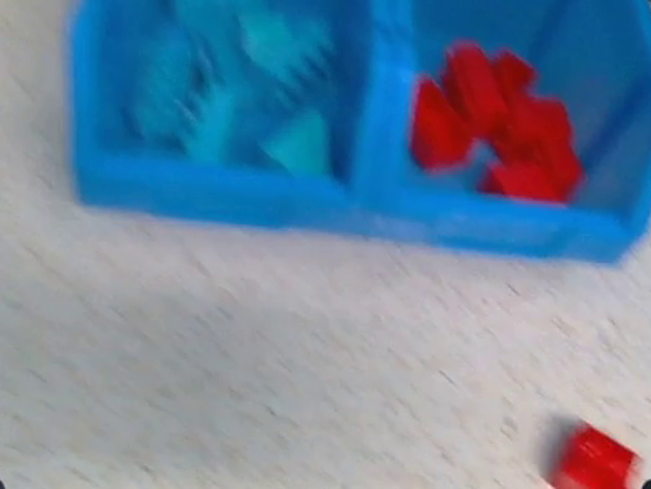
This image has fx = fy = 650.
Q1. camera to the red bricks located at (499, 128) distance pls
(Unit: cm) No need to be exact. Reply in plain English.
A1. The depth of the red bricks located at (499, 128) is 44 cm.

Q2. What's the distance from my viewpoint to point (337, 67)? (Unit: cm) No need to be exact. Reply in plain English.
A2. Looking through the camera, point (337, 67) is about 43 cm away.

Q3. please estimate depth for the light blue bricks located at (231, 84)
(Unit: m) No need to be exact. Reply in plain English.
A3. The depth of the light blue bricks located at (231, 84) is 0.42 m.

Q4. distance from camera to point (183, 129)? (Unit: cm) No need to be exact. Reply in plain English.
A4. The z-distance from the camera to point (183, 129) is 40 cm.

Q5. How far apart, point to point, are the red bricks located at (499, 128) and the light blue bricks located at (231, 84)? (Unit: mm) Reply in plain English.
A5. The segment joining the red bricks located at (499, 128) and the light blue bricks located at (231, 84) has a length of 178 mm.

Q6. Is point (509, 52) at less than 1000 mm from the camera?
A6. Yes

